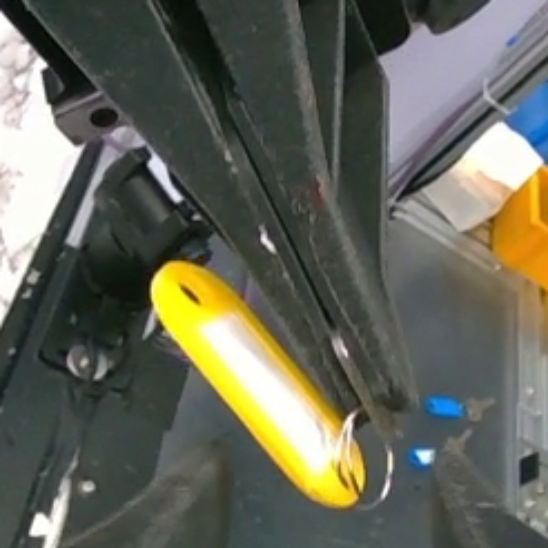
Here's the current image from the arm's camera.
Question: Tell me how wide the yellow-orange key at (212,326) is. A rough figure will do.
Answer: 13 mm.

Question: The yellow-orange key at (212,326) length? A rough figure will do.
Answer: 50 mm.

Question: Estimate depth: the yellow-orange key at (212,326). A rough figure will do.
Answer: 141 mm.

